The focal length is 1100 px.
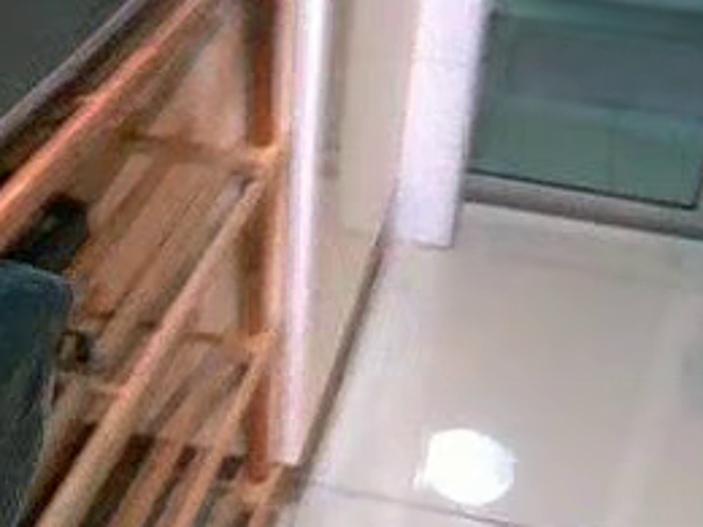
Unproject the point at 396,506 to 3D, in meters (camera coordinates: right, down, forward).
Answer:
(0.041, 0.229, 1.048)

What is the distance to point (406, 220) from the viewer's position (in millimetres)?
1378

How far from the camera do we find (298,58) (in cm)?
76.3

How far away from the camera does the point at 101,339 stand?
2.097ft

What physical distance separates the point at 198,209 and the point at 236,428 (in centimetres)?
21.0

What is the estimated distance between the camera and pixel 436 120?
4.257ft

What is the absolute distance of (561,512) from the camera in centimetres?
105.6

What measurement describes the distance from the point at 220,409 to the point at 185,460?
0.050 metres

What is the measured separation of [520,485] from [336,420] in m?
0.195

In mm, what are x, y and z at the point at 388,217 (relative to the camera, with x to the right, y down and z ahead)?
(42, -56, 1326)

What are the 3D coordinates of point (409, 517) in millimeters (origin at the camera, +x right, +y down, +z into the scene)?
(53, 238, 1040)

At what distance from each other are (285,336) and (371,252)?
1.027 ft

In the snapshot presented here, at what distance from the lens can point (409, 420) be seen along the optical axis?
1134 mm

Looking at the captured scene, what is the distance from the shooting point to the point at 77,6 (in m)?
0.496

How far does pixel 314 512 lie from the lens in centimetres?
103.8

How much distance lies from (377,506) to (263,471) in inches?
5.18

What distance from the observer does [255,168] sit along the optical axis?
791mm

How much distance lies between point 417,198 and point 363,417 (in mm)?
334
